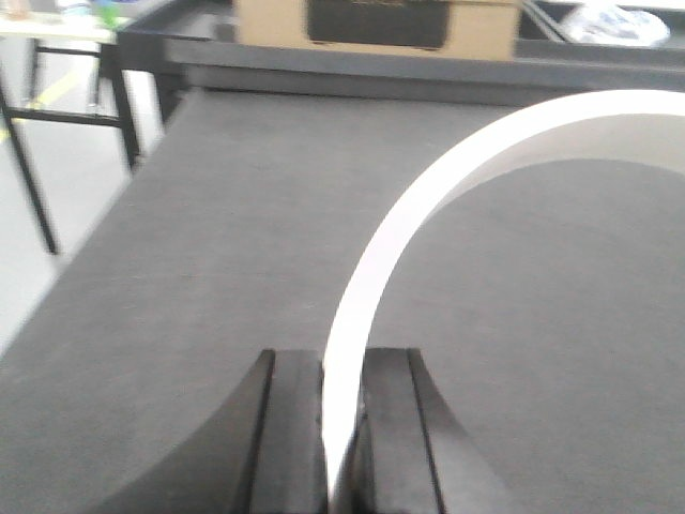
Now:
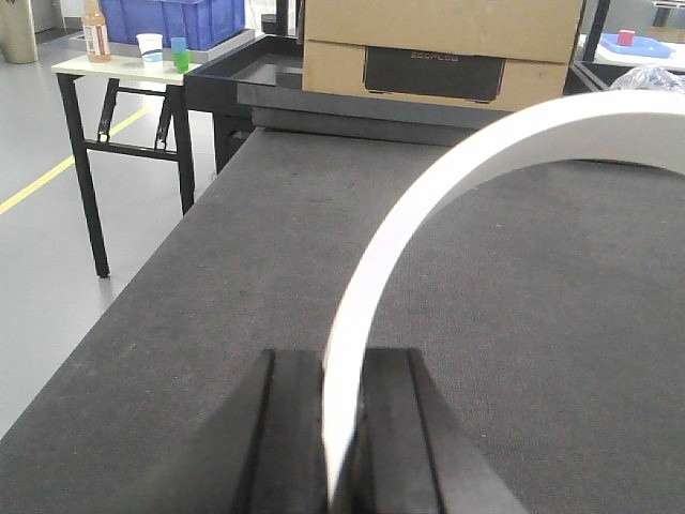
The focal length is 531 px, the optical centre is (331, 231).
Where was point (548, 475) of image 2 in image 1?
[515, 453]
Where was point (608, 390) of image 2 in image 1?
[571, 354]
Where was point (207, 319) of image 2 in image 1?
[147, 311]
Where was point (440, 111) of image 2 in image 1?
[389, 63]
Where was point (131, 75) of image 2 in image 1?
[55, 34]
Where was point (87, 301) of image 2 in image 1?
[36, 282]
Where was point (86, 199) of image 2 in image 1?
[17, 175]
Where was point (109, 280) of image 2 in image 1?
[60, 257]
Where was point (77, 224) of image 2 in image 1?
[14, 198]
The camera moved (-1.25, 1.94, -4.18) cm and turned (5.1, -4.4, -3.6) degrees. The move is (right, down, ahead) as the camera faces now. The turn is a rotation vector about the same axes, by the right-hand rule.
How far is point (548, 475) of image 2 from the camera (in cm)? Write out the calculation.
Same point in image 1: (515, 453)
Lens distortion: small
With the camera's turn undone = (515, 453) rotated by (-5.1, 4.4, 3.6) degrees = (554, 532)
Disparity in y = 532 − 475 = 57 px
Pixels from centre = 532 − 231 = 301 px
Depth = (focal length × move down − pixels from centre × move ahead) ÷ disparity = (531 × 1.94 − 301 × (-4.18)) ÷ 57 = (1030.14 − (-1258.18)) ÷ 57 = 2288.32 ÷ 57 = 40.1 cm
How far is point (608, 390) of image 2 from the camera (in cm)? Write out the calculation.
Same point in image 1: (571, 354)
Lens distortion: small
With the camera's turn undone = (571, 354) rotated by (-5.1, 4.4, 3.6) degrees = (619, 428)
Disparity in y = 428 − 390 = 38 px
Pixels from centre = 428 − 231 = 197 px
Depth = (focal length × move down − pixels from centre × move ahead) ÷ disparity = (531 × 1.94 − 197 × (-4.18)) ÷ 38 = (1030.14 − (-823.46)) ÷ 38 = 1853.6 ÷ 38 = 48.8 cm
